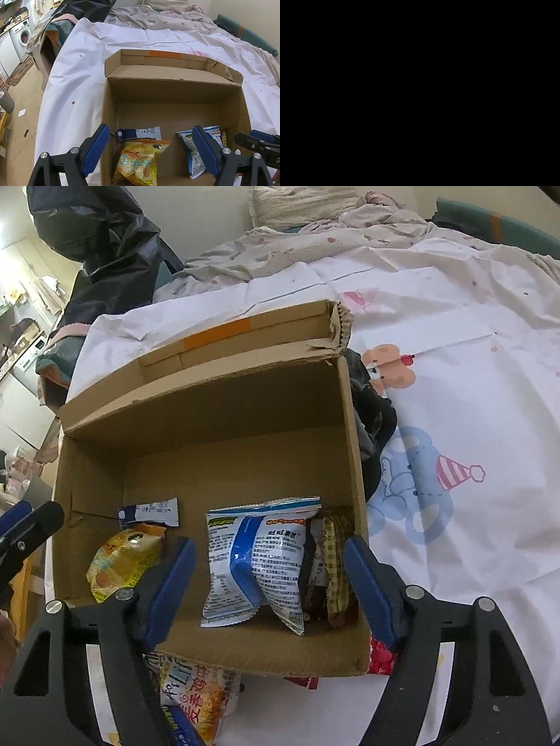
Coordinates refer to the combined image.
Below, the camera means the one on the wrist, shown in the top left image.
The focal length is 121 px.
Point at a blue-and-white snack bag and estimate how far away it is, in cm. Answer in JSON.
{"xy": [194, 154], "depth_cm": 20.3}
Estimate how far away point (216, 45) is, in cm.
63.0
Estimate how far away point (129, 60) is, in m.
0.345
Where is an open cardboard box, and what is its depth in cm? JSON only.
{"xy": [173, 94], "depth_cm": 23.9}
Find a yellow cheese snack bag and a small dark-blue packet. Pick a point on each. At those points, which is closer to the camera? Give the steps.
Yellow cheese snack bag: at (138, 164), depth ≈ 16.3 cm
Small dark-blue packet: at (138, 133), depth ≈ 23.0 cm
Compare the depths: 16.3 < 23.0
Closer to the camera: yellow cheese snack bag
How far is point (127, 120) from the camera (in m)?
0.258
